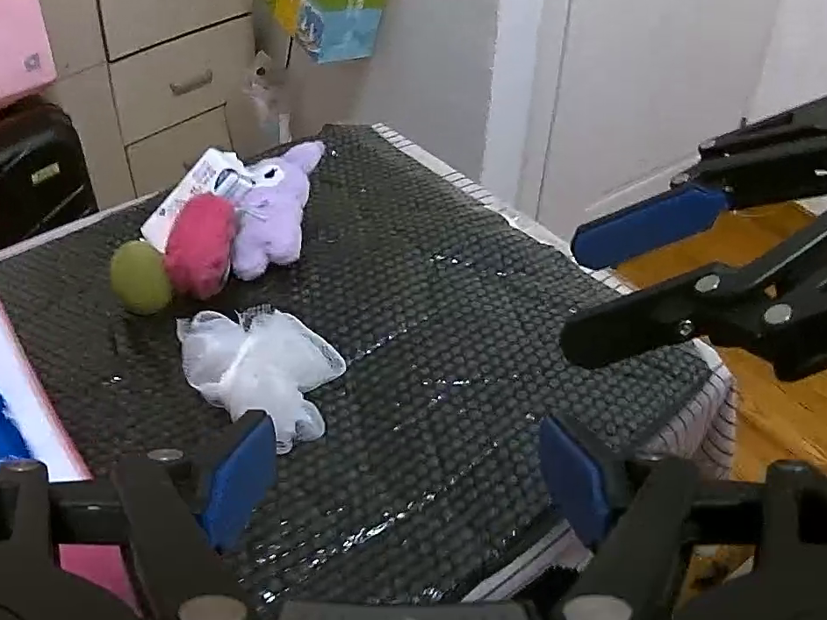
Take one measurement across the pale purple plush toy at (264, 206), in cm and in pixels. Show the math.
True size ≈ 4.3 cm
Edge pixels: (240, 201), (302, 215)
Apparent size = √((302 − 240)² + (215 − 201)²) = 64 px
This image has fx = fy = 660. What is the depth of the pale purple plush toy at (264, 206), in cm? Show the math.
Depth = focal length × true size ÷ apparent size = 660 × 4.3 ÷ 64 = 44.3 cm
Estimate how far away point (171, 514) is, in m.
0.081
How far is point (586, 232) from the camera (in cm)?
22.9
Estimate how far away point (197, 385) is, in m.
0.318
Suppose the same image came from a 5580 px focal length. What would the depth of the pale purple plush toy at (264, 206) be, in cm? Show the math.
Depth = focal length × true size ÷ apparent size = 5580 × 4.3 ÷ 64 = 374.9 cm
